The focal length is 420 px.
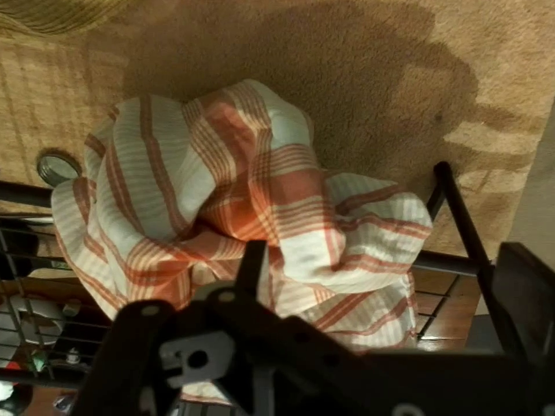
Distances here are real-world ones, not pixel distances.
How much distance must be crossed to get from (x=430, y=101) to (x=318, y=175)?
0.212 m

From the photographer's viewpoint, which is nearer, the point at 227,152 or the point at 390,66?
the point at 227,152

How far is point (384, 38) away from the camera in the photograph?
362mm

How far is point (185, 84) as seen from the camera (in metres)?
0.406

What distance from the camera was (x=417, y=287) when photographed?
563 millimetres

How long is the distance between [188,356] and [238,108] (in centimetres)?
19.8

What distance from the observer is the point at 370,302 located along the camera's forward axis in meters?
0.296

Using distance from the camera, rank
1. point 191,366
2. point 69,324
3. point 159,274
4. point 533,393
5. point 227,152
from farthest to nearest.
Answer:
point 69,324 > point 227,152 > point 159,274 > point 191,366 > point 533,393

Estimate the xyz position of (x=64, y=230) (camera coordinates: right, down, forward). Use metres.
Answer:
(-0.152, 0.016, 0.312)

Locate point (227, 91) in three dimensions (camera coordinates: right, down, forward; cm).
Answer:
(-4.2, -10.0, 36.6)

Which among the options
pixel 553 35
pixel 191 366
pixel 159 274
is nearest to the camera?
pixel 191 366

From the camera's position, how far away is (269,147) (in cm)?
26.0

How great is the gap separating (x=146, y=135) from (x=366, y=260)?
185 millimetres

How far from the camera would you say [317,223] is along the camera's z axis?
223 mm

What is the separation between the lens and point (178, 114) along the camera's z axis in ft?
1.191

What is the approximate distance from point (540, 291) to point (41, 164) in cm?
49.4

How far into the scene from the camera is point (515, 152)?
16.45 inches

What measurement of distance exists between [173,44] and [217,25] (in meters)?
0.045

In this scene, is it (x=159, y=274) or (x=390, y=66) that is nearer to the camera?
(x=159, y=274)

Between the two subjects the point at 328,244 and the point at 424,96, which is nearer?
the point at 328,244

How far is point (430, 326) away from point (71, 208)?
0.520m

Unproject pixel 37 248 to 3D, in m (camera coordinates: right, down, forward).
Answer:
(-0.309, 0.052, 0.563)

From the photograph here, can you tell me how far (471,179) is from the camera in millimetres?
442
